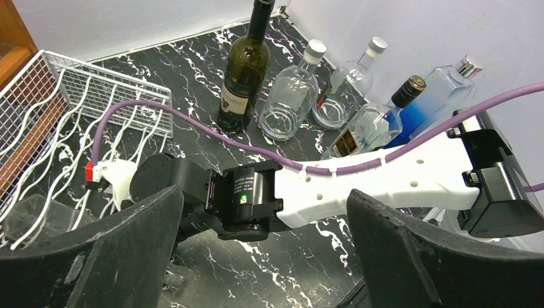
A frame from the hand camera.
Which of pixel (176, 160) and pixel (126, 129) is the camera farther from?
Pixel (126, 129) is further.
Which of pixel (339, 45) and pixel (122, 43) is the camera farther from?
Pixel (339, 45) is further.
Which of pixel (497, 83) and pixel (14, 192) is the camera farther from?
Pixel (497, 83) is further.
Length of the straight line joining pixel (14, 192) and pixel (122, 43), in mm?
It's about 387 mm.
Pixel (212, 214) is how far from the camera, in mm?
That's 286 mm.
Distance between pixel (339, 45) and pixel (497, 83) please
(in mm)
~417 mm
